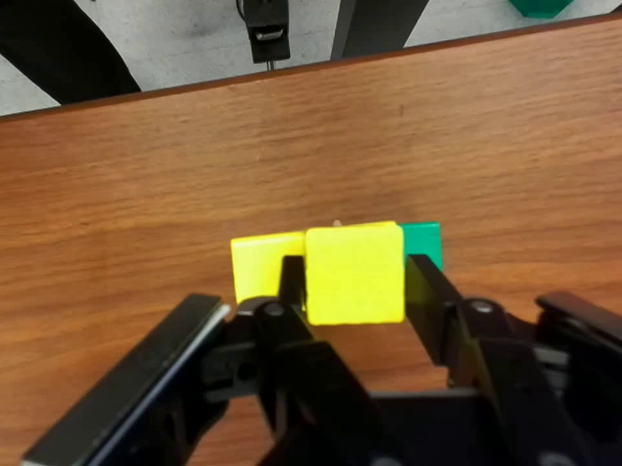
the flat yellow block near column 265, row 259 range from camera	17.2 centimetres.
the surface at column 527, row 371 camera depth	9.4 centimetres.
range to the surface at column 132, row 130	22.6 centimetres.
the flat yellow block near column 265, row 259 distance from the surface at column 299, row 224	5.9 centimetres.
depth reading for the surface at column 481, row 59	22.8 centimetres.
